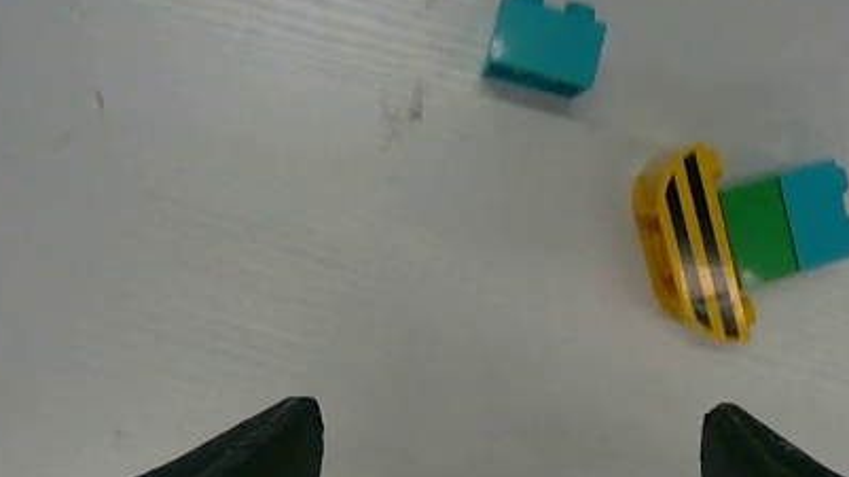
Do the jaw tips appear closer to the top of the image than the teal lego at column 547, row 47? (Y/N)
N
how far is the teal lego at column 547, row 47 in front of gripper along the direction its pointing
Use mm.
129
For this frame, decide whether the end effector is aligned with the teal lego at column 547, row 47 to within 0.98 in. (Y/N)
Y
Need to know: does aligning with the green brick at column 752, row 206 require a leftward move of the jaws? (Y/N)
N
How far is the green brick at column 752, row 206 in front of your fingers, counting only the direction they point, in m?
0.106
